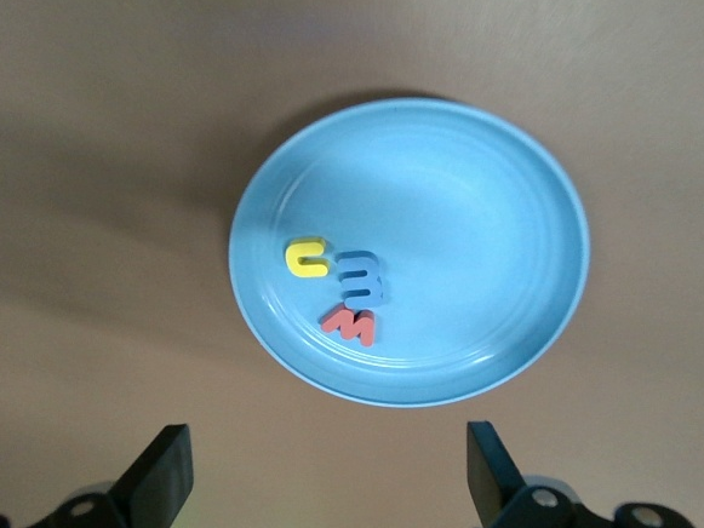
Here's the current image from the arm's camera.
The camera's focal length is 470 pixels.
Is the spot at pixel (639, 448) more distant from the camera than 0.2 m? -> yes
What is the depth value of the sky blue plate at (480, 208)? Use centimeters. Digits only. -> 25.8
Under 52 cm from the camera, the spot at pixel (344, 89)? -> yes
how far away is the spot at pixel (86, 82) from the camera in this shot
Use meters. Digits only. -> 0.243
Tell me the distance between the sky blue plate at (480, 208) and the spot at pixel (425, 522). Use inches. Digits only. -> 11.8
